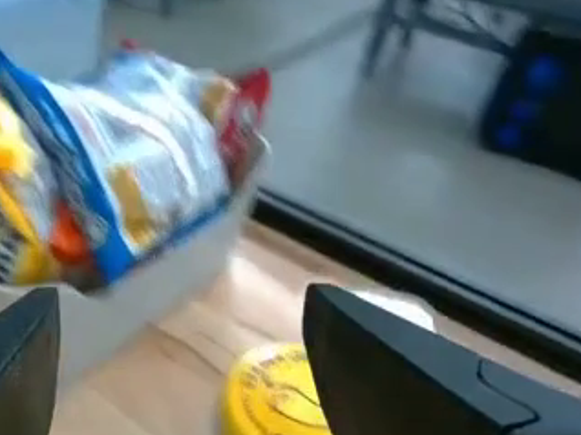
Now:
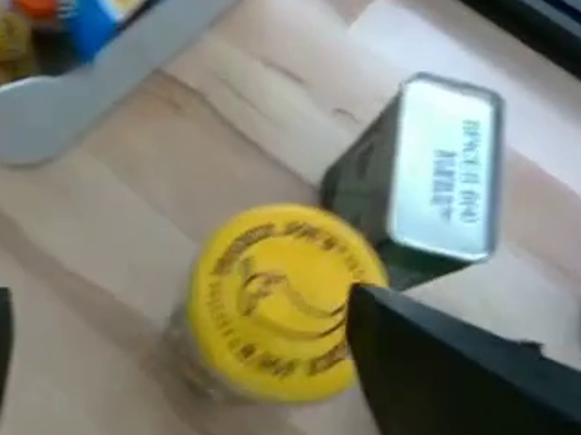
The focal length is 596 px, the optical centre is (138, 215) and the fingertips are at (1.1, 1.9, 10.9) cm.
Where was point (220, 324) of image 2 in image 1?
[257, 424]
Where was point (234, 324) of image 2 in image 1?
[266, 420]
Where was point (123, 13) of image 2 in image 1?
[137, 251]
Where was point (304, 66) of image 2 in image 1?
[268, 324]
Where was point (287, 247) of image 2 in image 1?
[295, 367]
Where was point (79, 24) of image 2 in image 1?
[106, 252]
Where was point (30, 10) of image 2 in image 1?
[62, 255]
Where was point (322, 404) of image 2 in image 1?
out of view
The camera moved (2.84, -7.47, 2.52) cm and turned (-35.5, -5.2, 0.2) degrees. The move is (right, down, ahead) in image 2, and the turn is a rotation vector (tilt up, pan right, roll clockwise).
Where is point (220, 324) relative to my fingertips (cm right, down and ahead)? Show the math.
Same point in image 1: (257, 424)
Lens distortion: small
Without the rotation = (257, 424) rotated by (35.5, 5.2, -0.2) degrees = (314, 42)
Parallax in y = 42 - 324 = -282 px
Pixels from centre = 42 - 215 = -173 px
Depth = (focal length × move down - pixels from centre × move ahead) / parallax = (596 × (-7.47) - (-173) × 2.52) / (-282) = (-4452.12 - (-435.96)) / (-282) = -4016.16 / (-282) = 14.2 cm
Right of the camera = (x - centre x) × depth / focal length = (220 - 138) × 14.2 / 596 = 2.0 cm
Down from the camera = (y - centre y) × depth / focal length = (324 - 215) × 14.2 / 596 = 2.6 cm
From the fingertips = (right, down, depth) - fingertips = (2.0, 2.6, 14.2) - (1.1, 1.9, 10.9) = (0.9, 0.7, 3.3) cm
Would the fingertips close on that exact spot? no
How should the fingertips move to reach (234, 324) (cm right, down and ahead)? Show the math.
Same point in image 1: (266, 420)
Lens distortion: small
Without the rotation = (266, 420) rotated by (35.5, 5.2, -0.2) degrees = (323, 38)
Parallax in y = 38 - 324 = -286 px
Pixels from centre = 38 - 215 = -177 px
Depth = (focal length × move down - pixels from centre × move ahead) / parallax = (596 × (-7.47) - (-177) × 2.52) / (-286) = (-4452.12 - (-446.04)) / (-286) = -4006.08 / (-286) = 14.0 cm
Right of the camera = (x - centre x) × depth / focal length = (234 - 138) × 14.0 / 596 = 2.3 cm
Down from the camera = (y - centre y) × depth / focal length = (324 - 215) × 14.0 / 596 = 2.6 cm
From the fingertips = (right, down, depth) - fingertips = (2.3, 2.6, 14.0) - (1.1, 1.9, 10.9) = (1.2, 0.7, 3.1) cm
Would the fingertips close on that exact spot? no
